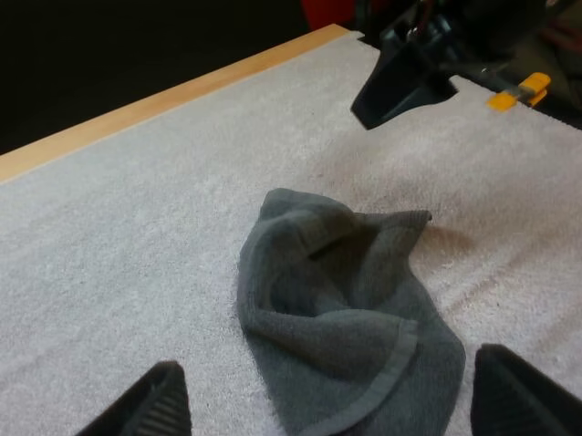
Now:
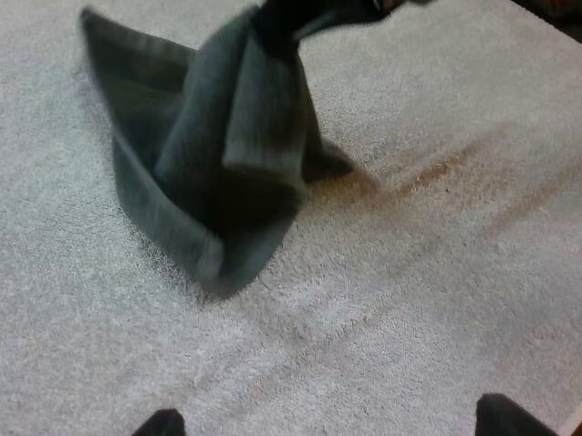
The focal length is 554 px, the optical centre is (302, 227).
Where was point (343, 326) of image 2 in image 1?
out of view
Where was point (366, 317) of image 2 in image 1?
out of view
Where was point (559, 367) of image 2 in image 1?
out of view
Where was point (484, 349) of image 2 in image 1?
out of view
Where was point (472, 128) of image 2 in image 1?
[515, 240]
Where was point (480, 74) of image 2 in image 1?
[516, 188]
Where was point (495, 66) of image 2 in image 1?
[530, 178]
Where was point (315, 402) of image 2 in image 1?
out of view
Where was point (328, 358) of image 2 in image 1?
out of view
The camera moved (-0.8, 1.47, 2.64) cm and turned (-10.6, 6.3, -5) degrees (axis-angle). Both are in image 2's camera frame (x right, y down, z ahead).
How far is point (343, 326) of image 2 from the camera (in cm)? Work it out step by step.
In image 1: out of view, so can't triangulate
Estimated depth ~ 31.5 cm
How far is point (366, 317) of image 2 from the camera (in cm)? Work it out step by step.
In image 1: out of view, so can't triangulate
Estimated depth ~ 31.9 cm
